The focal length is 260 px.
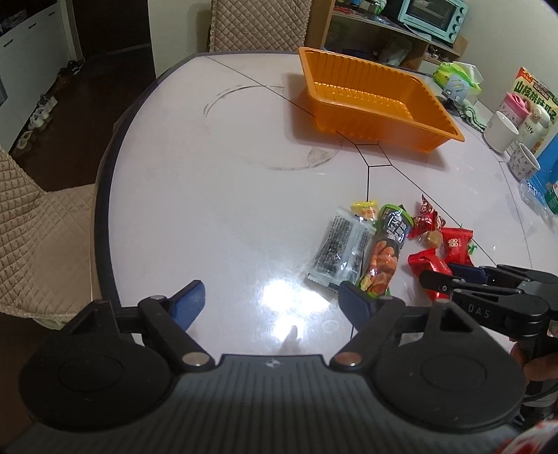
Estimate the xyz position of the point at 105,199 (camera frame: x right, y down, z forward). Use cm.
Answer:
(-20.2, -2.5, 26.6)

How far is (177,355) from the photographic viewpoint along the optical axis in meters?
0.06

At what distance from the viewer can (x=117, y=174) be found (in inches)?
11.30

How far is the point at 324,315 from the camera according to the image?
0.760 feet

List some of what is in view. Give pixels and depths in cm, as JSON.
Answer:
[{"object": "tray", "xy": [377, 134], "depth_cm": 36.8}, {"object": "green-black packet", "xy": [384, 255], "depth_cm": 23.9}]

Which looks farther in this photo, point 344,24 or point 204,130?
point 344,24

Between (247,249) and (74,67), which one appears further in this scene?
(74,67)

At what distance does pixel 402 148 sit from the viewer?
38.5 cm

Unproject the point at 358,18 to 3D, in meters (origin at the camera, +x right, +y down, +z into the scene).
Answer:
(0.358, -0.843, 0.798)

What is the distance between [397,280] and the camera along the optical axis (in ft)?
0.85

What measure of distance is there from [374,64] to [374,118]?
0.652 feet

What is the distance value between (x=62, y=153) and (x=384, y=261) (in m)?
1.82

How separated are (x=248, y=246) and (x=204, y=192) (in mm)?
83

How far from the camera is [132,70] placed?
71.20 inches

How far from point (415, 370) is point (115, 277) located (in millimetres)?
260

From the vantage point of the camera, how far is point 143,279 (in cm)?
22.6

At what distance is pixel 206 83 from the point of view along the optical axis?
415 millimetres
